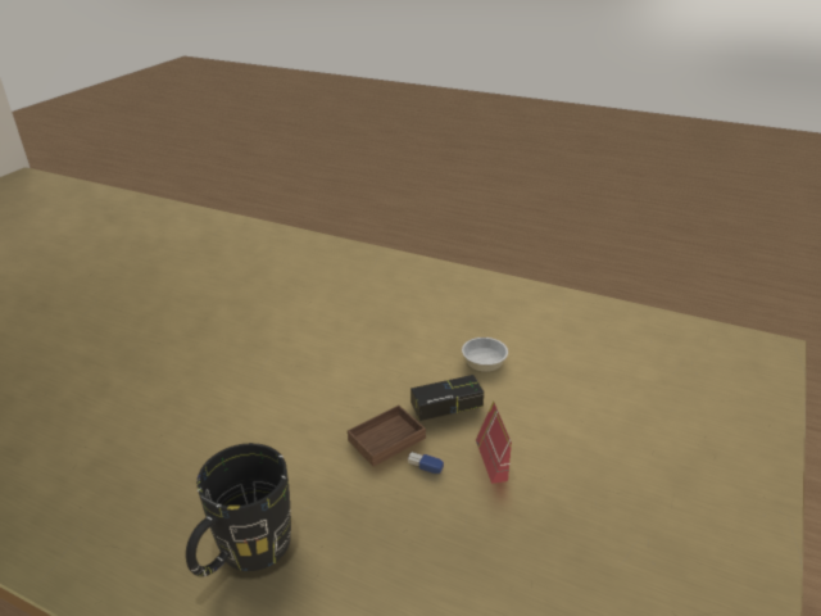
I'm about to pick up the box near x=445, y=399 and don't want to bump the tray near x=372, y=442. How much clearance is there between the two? 0.5 inches
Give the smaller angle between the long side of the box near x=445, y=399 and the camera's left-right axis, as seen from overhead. 18 deg
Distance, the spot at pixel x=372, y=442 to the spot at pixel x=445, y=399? 4.2 inches
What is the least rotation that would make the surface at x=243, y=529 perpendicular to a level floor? 2 deg
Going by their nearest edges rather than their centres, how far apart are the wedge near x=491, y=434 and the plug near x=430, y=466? 1.9 inches
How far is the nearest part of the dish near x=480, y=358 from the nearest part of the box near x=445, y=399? 1.4 inches
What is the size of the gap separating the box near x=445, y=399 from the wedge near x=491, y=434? 2.1 inches
